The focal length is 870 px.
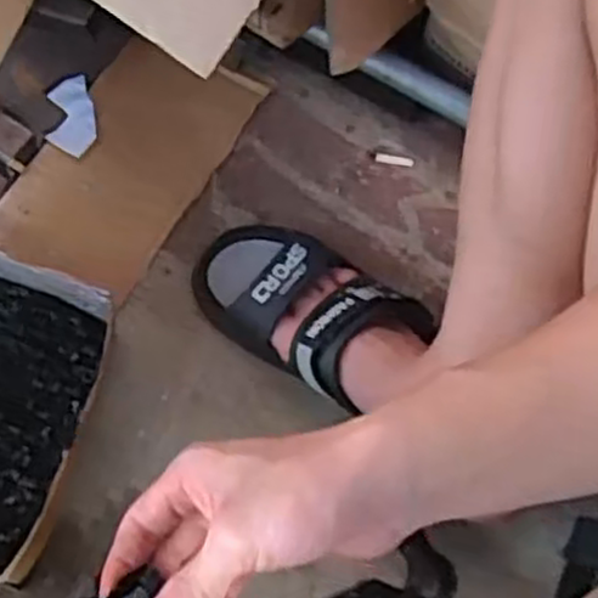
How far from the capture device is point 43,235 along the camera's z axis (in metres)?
0.734

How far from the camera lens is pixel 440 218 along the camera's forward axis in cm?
79.0

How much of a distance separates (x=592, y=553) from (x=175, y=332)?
332 mm

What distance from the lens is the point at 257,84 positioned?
0.808 meters

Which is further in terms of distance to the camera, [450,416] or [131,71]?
[131,71]

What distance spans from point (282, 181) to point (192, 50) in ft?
0.628

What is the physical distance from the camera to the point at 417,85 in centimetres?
75.4

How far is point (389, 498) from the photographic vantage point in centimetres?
42.0

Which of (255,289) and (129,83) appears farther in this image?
(129,83)

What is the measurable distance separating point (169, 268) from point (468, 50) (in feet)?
1.000

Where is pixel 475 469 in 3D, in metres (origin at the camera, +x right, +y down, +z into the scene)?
(0.073, 0.070, 0.417)

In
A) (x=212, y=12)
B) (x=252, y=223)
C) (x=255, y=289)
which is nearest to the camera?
(x=212, y=12)

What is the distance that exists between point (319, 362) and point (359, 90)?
0.293 metres

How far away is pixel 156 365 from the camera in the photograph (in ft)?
2.352

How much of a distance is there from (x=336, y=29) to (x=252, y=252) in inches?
7.73

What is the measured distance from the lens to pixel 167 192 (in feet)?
2.549

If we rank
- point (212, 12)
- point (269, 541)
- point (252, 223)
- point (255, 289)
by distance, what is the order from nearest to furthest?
point (269, 541)
point (212, 12)
point (255, 289)
point (252, 223)

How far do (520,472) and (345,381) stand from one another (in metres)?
0.248

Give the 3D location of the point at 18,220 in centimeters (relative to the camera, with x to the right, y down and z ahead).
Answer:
(-24.1, -6.5, 72.8)

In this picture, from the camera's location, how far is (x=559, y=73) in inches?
18.92

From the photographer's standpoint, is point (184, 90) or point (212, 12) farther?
point (184, 90)

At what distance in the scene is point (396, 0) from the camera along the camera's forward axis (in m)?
0.707

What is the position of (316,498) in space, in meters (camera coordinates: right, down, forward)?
(0.005, 0.084, 0.410)
